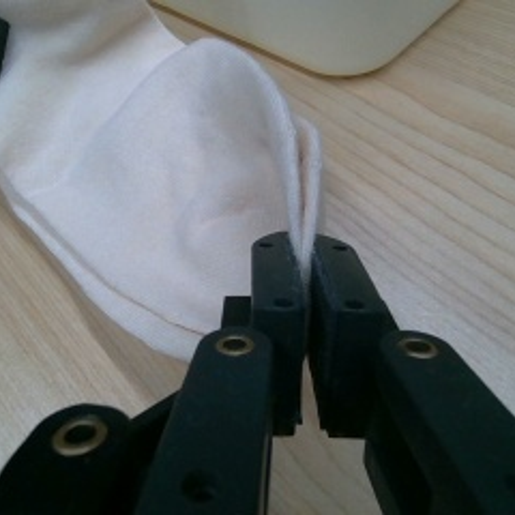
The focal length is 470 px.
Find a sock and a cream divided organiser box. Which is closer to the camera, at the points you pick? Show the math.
Sock: at (140, 144), depth ~ 14.6 cm
Cream divided organiser box: at (335, 37), depth ~ 16.6 cm
Compare the depths: 14.6 < 16.6
Closer to the camera: sock
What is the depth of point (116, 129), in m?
0.155
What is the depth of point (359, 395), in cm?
7.5
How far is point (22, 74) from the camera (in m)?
0.163
